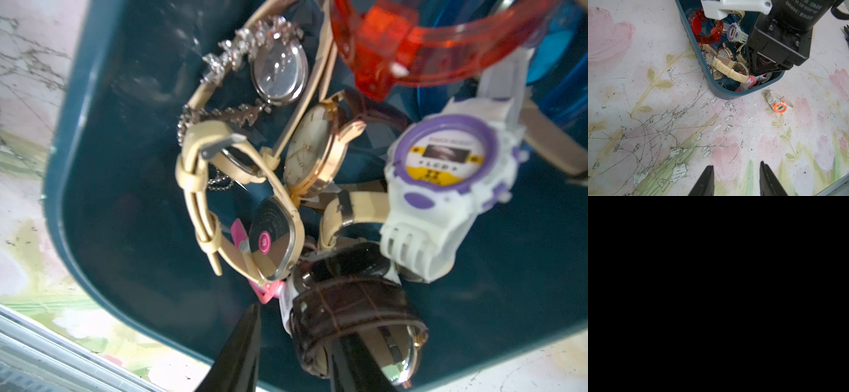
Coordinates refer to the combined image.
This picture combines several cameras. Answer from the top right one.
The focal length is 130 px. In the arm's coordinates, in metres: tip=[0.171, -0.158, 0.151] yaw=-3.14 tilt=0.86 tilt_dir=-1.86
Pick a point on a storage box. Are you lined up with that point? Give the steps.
Storage box: pixel (729, 94)
Where the gripper would land, going straight down: (711, 159)
Gap right in the picture ≈ 0.013 m
Gap up in the picture ≈ 0.091 m
Picture right, in the arm's axes = (cos(yaw), sin(yaw)) = (cos(-3.14), sin(-3.14)) = (-1.000, -0.002)
Picture up, in the arm's axes = (-sin(yaw), cos(yaw)) = (0.002, -1.000)
Move = gap right × picture right + gap up × picture up = 0.013 × (-1.000, -0.002) + 0.091 × (0.002, -1.000) = (-0.013, -0.091) m
Goal = tip + move = (0.171, -0.158) + (-0.013, -0.091) = (0.158, -0.249) m
Length of the move = √((-0.013)² + (-0.091)²) = 0.092 m
Lined up (within 0.02 m)? 0.092 ≥ 0.02, so no
